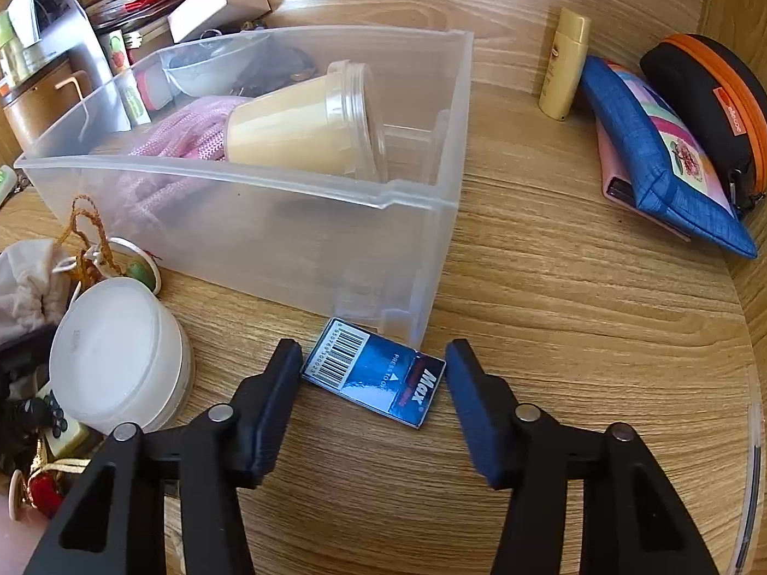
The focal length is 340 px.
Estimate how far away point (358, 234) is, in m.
0.083
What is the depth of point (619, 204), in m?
0.183
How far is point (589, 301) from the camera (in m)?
0.139
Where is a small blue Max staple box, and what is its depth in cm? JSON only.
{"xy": [387, 376], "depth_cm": 11.6}
